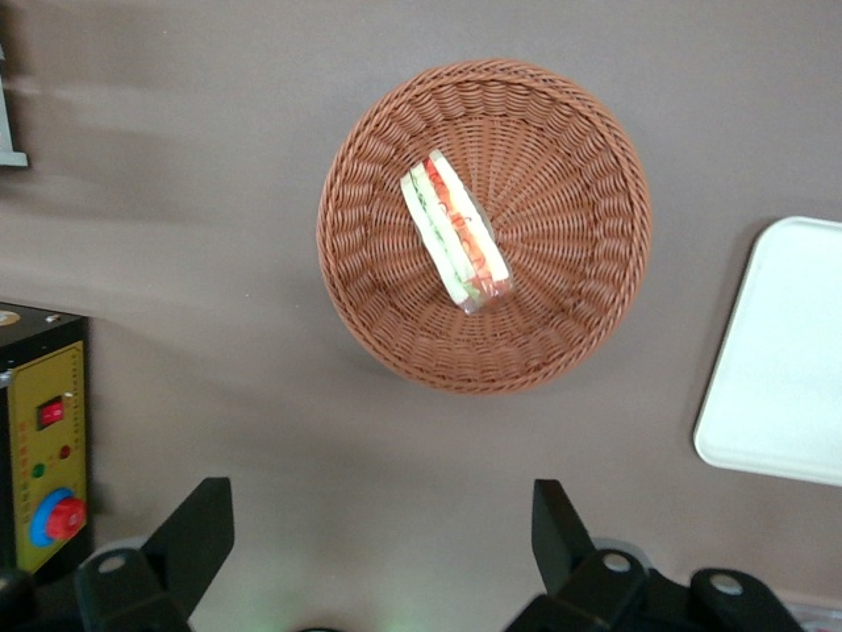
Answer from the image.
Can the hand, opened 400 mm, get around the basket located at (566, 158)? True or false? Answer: true
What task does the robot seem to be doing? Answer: Moving a sandwich into or out of a basket
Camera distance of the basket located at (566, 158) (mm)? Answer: 468 mm
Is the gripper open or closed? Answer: The gripper is open, with its two black fingers spread wide apart.
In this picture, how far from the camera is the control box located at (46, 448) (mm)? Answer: 508 mm
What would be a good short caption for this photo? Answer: A wrapped sandwich lies in a round woven basket on a gray surface, with black gripper fingers below.
